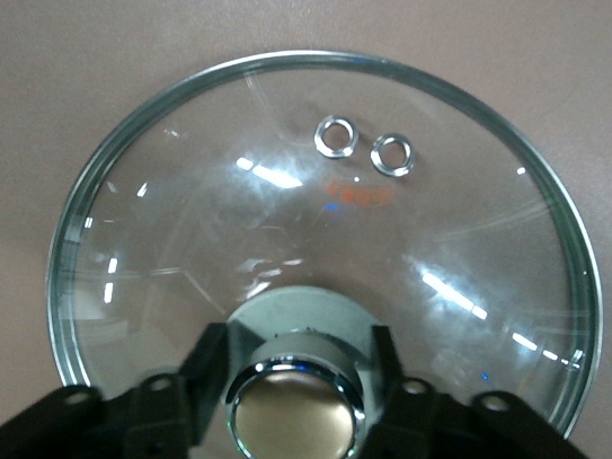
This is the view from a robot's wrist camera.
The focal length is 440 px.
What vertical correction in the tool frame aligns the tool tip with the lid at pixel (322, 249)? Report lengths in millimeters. up 37 millimeters
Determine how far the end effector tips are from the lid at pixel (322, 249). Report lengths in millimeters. 48 millimeters
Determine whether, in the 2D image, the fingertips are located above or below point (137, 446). above
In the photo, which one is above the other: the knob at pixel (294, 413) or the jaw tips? the jaw tips
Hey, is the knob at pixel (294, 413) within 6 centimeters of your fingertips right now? yes
